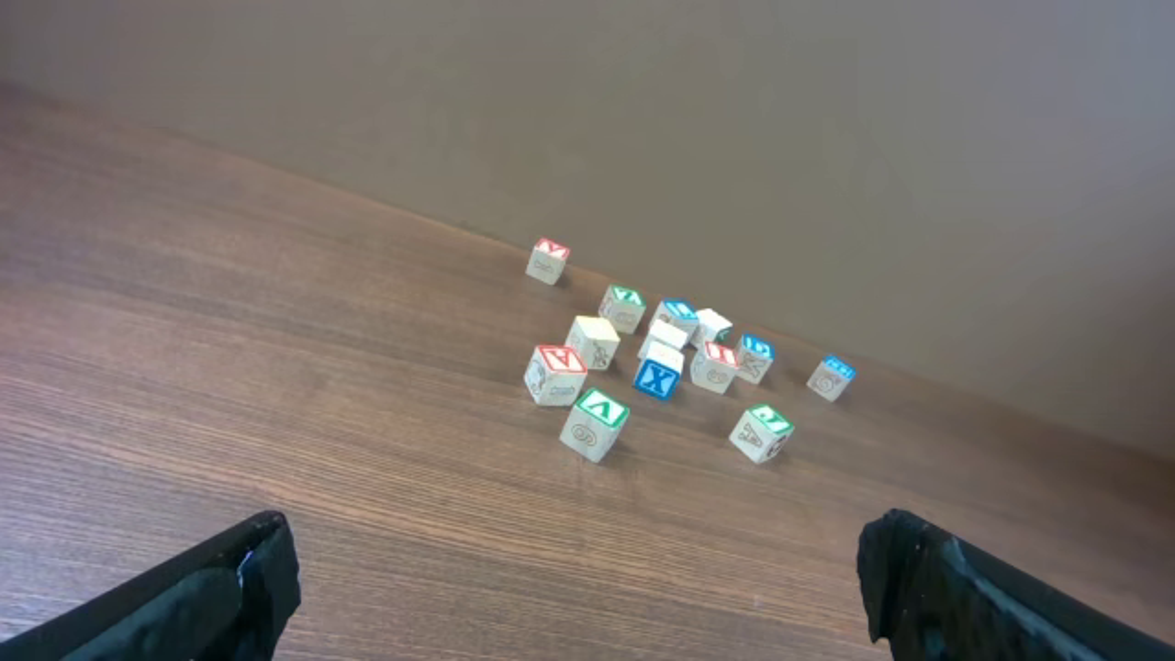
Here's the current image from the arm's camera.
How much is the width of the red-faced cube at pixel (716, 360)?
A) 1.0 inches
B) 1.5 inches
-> B
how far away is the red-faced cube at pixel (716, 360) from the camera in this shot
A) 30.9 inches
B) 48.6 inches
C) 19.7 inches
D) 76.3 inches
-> C
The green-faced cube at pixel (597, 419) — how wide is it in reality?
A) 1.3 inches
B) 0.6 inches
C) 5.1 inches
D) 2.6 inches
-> A
